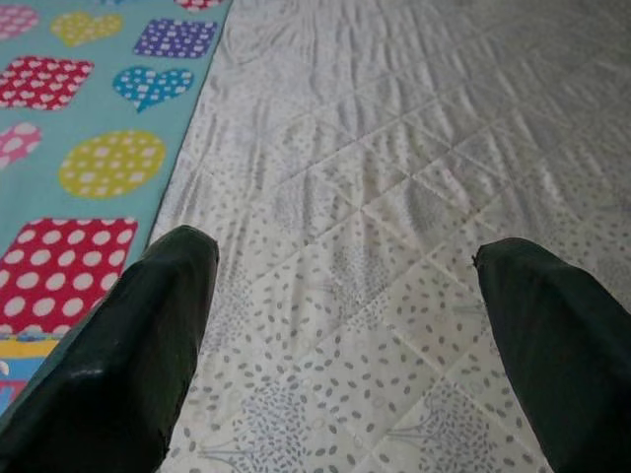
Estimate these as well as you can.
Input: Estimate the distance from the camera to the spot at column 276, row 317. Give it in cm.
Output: About 41.3 cm.
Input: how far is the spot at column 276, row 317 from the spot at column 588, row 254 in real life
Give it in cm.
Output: About 38.2 cm.
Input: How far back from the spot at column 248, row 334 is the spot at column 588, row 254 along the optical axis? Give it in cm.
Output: About 8.4 cm.
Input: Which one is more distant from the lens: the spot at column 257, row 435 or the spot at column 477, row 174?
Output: The spot at column 477, row 174.
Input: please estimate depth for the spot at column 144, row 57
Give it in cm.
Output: About 71.9 cm.
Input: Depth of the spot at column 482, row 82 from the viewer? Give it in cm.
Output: About 72.6 cm.
